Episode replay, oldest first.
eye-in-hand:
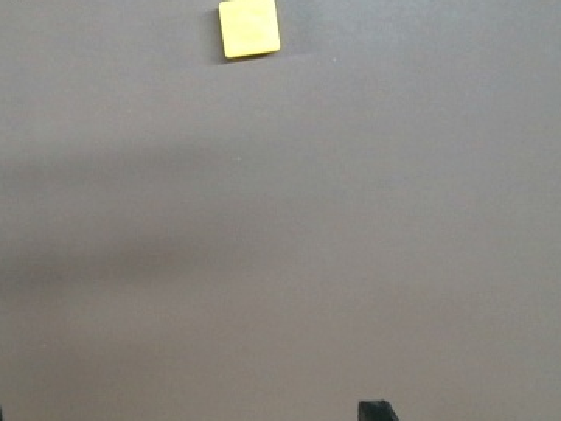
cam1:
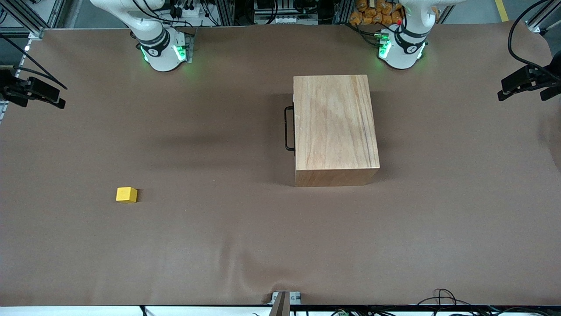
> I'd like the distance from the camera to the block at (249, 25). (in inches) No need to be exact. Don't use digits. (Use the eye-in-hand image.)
Twenty-one inches
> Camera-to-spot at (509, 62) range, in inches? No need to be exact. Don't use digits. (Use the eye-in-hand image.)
Twenty-four inches
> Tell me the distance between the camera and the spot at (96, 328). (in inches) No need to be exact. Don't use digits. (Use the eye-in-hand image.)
Twenty-five inches
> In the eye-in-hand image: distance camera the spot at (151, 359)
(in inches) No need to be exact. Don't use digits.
Twenty-six inches
